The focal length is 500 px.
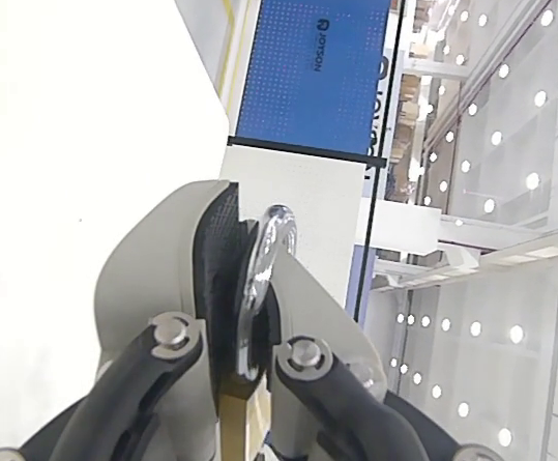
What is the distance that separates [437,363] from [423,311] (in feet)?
2.346

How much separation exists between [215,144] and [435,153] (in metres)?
6.496

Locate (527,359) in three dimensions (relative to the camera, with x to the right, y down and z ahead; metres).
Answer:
(2.676, 1.394, 5.399)

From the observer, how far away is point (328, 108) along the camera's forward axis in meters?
3.437

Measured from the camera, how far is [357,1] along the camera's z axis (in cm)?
348.9

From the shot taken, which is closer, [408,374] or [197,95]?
[197,95]

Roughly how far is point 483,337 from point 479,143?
249.4cm

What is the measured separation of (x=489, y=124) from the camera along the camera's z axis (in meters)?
6.472

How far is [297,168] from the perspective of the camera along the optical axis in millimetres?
3410

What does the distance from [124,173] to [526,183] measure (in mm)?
6100

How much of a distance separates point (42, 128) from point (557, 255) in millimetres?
5775

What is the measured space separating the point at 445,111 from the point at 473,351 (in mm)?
3147

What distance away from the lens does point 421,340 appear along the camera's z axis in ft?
22.671

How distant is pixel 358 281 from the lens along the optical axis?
3.331m

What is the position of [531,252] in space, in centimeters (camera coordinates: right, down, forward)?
(263.7, 22.8, 525.8)

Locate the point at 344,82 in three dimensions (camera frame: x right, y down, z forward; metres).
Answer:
(0.450, -1.022, 3.444)

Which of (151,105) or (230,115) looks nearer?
(151,105)

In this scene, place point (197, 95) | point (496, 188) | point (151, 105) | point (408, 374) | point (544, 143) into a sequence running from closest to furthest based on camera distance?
point (151, 105), point (197, 95), point (544, 143), point (496, 188), point (408, 374)

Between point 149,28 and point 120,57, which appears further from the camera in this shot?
point 149,28

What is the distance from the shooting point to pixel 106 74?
34.3 centimetres

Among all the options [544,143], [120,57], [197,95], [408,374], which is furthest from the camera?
[408,374]

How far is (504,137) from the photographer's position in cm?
614.5

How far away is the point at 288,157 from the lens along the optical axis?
11.234 feet
